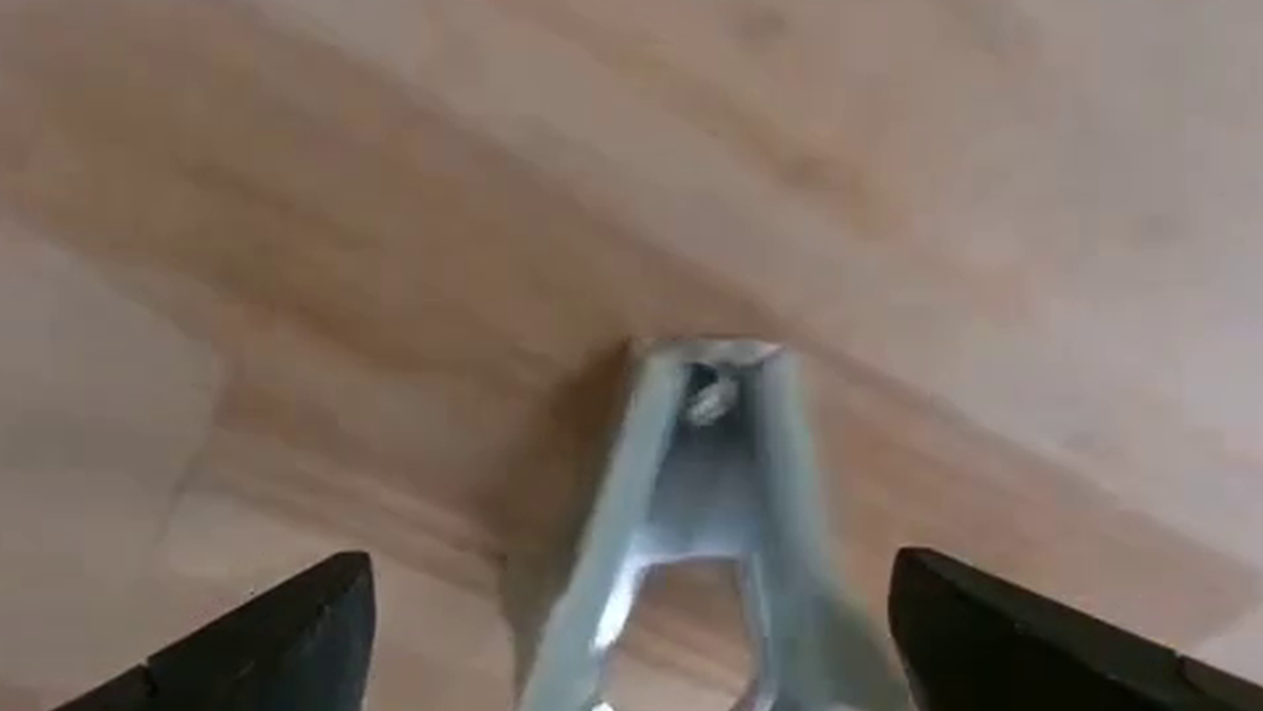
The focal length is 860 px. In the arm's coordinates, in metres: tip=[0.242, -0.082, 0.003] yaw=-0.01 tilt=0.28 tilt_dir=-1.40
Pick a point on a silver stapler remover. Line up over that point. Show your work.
Silver stapler remover: at (712, 477)
Where the gripper would land: (643, 552)
Offset right in the image ≈ 0.009 m
Offset up in the image ≈ 0.009 m
Image right, in the arm's axes = (cos(yaw), sin(yaw)) = (cos(-0.01), sin(-0.01)) = (1.000, -0.010)
Image up, in the arm's axes = (-sin(yaw), cos(yaw)) = (0.010, 1.000)
Move = offset right * image right + offset up * image up = 0.009 * (1.000, -0.010) + 0.009 * (0.010, 1.000) = (0.009, 0.009) m
Target = tip + move = (0.242, -0.082) + (0.009, 0.009) = (0.251, -0.073) m
Length of the move = sqrt(0.009^2 + 0.009^2) = 0.013 m
Already lined up (within 0.02 m)? 0.013 < 0.02, so yes
